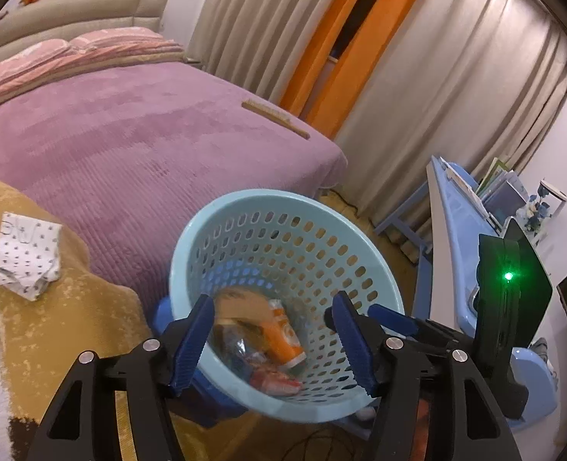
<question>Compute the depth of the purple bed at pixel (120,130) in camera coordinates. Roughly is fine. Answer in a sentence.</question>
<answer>From the lens, the purple bed at pixel (120,130) is about 526mm away.</answer>
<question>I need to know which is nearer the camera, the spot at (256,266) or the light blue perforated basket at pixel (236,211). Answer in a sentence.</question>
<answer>The spot at (256,266) and the light blue perforated basket at pixel (236,211) differ in depth, and the closer of them is the light blue perforated basket at pixel (236,211).</answer>
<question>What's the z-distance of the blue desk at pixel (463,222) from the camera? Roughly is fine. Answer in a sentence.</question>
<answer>The scene depth at the blue desk at pixel (463,222) is 551mm.</answer>
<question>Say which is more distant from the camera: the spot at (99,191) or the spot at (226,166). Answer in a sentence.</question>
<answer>Comparing the spot at (99,191) with the spot at (226,166), the object at greater depth is the spot at (226,166).</answer>
